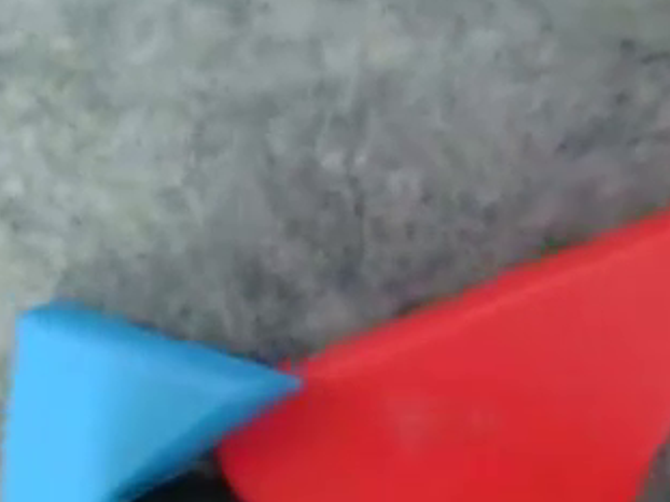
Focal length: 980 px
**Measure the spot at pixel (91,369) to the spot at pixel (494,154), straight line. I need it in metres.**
0.050

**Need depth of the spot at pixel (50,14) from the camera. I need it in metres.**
0.108

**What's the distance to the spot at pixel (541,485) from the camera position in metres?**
0.111

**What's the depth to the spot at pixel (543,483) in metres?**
0.111

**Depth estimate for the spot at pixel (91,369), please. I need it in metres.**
0.103

